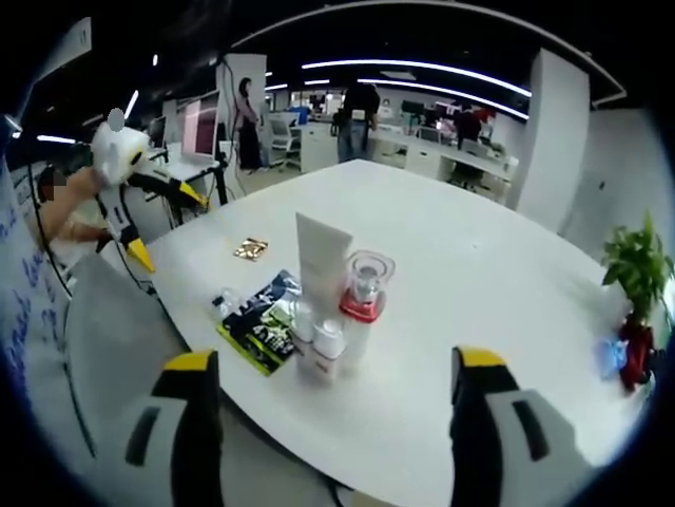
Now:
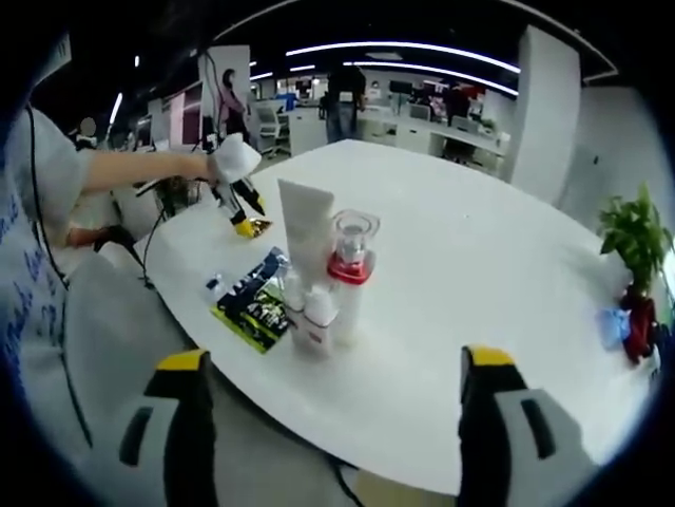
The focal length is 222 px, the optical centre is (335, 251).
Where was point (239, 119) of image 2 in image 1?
[252, 129]
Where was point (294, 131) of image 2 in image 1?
[306, 146]
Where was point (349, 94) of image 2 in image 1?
[362, 112]
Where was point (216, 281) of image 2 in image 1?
[222, 299]
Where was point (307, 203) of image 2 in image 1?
[324, 241]
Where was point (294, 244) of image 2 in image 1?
[308, 279]
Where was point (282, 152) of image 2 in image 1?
[292, 165]
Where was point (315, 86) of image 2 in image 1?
[329, 101]
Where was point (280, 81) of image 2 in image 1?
[294, 94]
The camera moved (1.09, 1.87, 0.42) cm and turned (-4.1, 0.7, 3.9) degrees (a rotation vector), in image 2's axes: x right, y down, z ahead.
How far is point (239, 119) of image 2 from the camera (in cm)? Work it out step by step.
In image 1: (252, 129)
Lens distortion: too large to triangulate
Estimated depth ≈ 307.2 cm
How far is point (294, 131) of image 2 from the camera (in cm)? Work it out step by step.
In image 1: (306, 146)
Lens distortion: too large to triangulate
Estimated depth ≈ 277.5 cm
